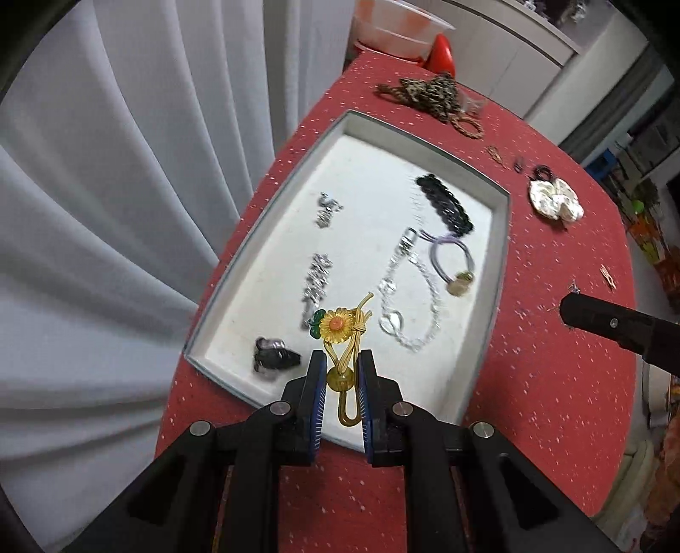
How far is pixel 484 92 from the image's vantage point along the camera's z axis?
3.833 ft

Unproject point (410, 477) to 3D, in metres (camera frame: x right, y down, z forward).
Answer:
(0.018, 0.049, 0.054)

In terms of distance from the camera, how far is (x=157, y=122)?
211 mm

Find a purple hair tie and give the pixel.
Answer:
[452, 259]

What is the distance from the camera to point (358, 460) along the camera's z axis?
18.5 cm

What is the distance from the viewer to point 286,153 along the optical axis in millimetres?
255

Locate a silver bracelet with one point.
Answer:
(407,306)

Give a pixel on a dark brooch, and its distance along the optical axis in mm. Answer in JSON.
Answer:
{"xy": [274, 360], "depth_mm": 182}

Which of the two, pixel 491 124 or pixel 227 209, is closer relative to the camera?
pixel 491 124

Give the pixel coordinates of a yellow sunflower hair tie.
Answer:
[340,335]

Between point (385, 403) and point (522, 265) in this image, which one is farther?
point (522, 265)

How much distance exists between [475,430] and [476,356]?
149 mm

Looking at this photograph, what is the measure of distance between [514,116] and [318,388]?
0.62 meters

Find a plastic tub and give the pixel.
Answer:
(399,28)

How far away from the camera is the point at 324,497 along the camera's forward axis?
17.2 cm

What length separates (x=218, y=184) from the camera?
1.285 ft

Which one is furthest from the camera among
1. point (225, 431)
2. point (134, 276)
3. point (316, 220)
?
point (134, 276)

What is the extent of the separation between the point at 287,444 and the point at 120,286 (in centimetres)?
38.0

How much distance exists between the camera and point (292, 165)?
0.25m

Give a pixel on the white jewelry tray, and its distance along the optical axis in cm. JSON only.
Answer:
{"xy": [272, 225], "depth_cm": 21.7}

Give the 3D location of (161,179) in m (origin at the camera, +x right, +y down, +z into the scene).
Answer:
(-0.231, -0.142, 0.254)

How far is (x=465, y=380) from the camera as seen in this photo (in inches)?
7.59

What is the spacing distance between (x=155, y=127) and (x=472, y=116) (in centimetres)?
47.8
